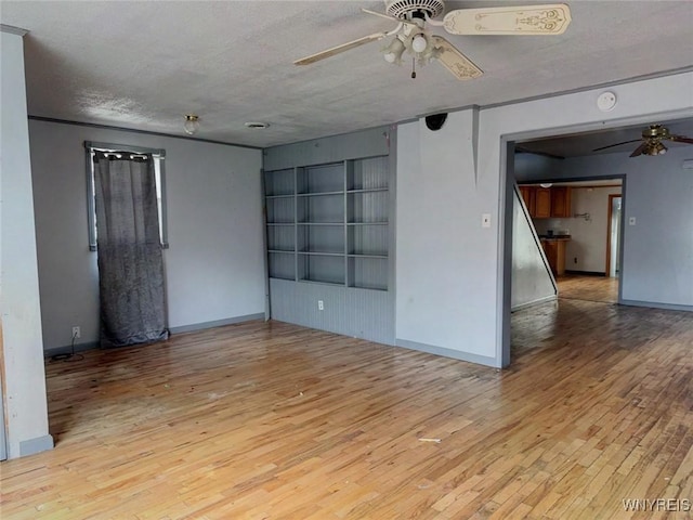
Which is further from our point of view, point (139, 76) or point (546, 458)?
point (139, 76)

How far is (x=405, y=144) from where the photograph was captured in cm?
475

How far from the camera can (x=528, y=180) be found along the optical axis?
329 inches

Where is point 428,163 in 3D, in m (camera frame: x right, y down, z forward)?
(0.83, -0.98, 4.54)

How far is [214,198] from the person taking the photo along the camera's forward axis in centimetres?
586

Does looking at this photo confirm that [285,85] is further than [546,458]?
Yes

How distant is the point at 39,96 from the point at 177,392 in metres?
2.71

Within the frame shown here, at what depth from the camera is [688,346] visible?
16.1 feet

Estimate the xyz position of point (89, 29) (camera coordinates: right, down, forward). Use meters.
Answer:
(-1.40, -1.25, 2.44)

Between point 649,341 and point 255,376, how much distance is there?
14.4 feet

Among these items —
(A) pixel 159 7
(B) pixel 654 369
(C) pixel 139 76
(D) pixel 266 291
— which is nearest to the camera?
(A) pixel 159 7

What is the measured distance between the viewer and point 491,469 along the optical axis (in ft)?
7.95

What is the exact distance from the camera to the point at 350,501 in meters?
2.16

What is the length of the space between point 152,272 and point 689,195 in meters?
7.65

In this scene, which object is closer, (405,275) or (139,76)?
(139,76)

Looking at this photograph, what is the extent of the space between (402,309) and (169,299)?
111 inches

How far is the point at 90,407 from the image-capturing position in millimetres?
3316

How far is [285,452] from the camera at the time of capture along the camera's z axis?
8.66 ft

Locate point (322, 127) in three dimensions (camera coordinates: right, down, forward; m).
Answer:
(-0.27, -1.48, 5.00)

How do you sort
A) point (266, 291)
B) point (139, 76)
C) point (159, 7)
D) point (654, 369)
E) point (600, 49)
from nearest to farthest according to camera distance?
point (159, 7)
point (600, 49)
point (139, 76)
point (654, 369)
point (266, 291)

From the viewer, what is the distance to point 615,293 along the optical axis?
8.46 metres

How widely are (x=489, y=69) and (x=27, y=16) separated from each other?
9.01 ft

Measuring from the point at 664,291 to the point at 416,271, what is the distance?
15.7 feet
